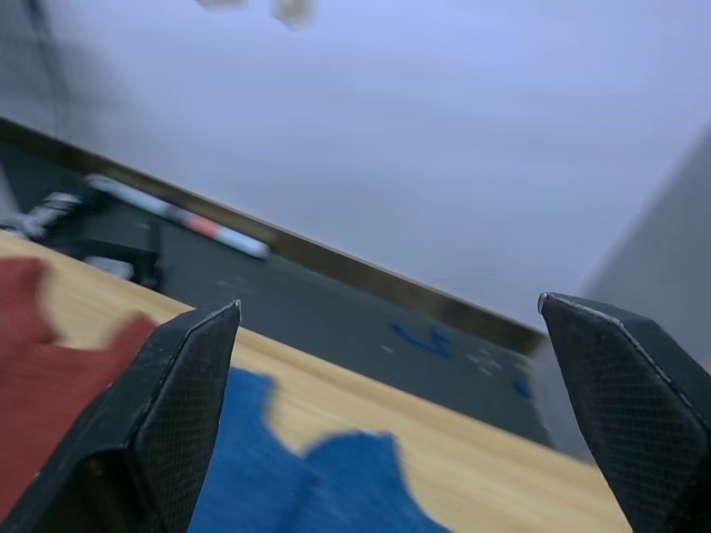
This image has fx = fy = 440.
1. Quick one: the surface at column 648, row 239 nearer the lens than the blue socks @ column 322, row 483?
no
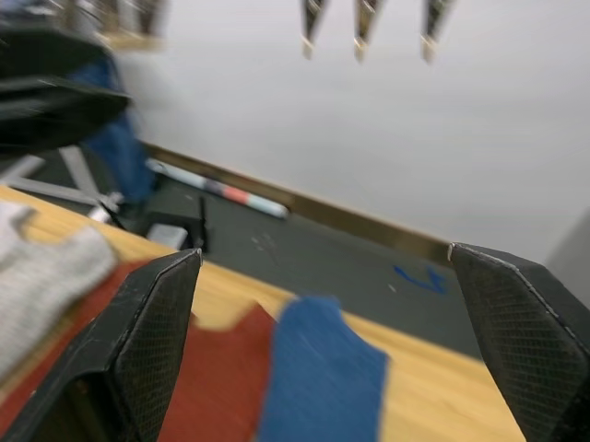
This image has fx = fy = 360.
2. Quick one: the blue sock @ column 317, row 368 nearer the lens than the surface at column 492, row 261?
no
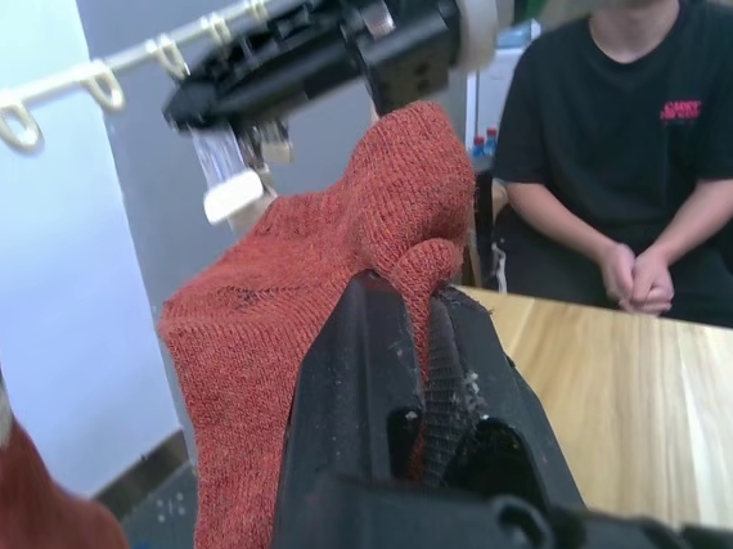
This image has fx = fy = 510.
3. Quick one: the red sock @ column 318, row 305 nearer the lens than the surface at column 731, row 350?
yes
